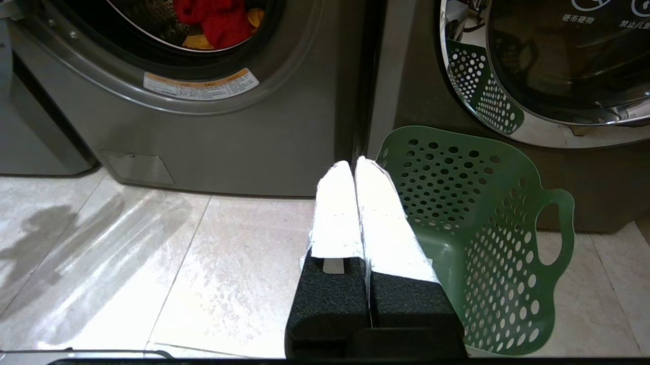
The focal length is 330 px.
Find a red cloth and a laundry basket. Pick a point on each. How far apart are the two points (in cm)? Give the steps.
Red cloth: pixel (213, 19), depth ≈ 73.2 cm
Laundry basket: pixel (475, 198), depth ≈ 69.6 cm
Difference across the image ≈ 69.4 cm
Depth difference = 73.2 - 69.6 = 3.6 cm
Straight-line distance = sqrt(difference across the image^2 + depth difference^2) = sqrt(69.4^2 + 3.6^2) = 69.5 cm
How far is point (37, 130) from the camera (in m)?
0.80
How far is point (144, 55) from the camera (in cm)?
65.0
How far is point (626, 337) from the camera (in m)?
0.67
